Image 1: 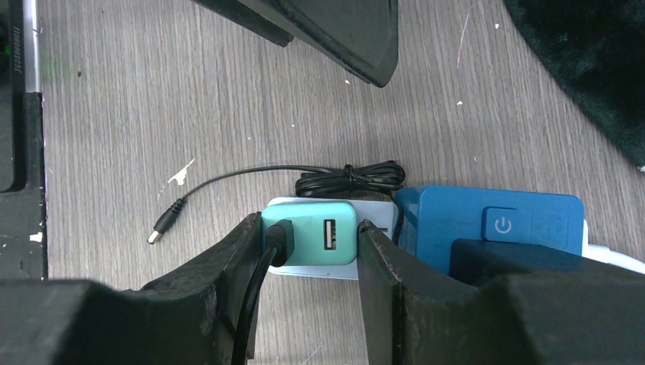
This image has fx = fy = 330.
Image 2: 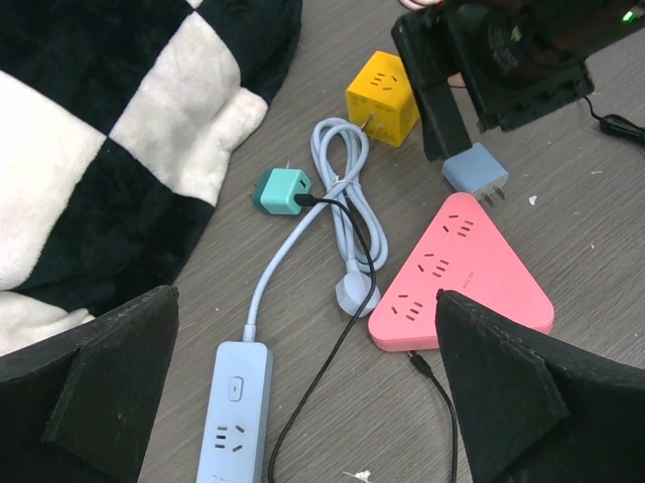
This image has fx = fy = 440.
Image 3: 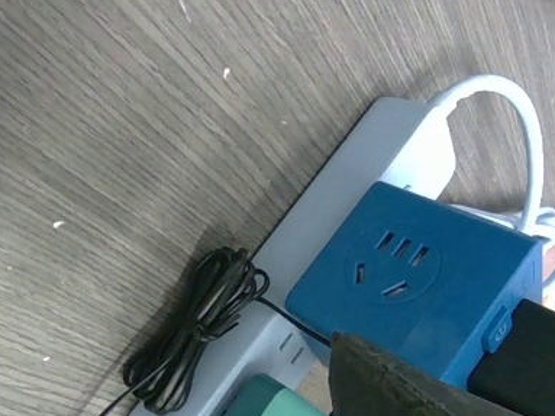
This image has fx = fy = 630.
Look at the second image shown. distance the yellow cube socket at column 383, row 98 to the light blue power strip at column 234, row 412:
11.9 inches
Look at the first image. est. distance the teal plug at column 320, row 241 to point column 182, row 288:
2.7 inches
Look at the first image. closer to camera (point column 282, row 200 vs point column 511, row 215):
point column 511, row 215
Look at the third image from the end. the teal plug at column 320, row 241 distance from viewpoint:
5.2 inches
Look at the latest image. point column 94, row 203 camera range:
7.1 inches
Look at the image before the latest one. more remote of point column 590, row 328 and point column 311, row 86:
point column 311, row 86
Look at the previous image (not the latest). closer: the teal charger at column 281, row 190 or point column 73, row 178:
point column 73, row 178
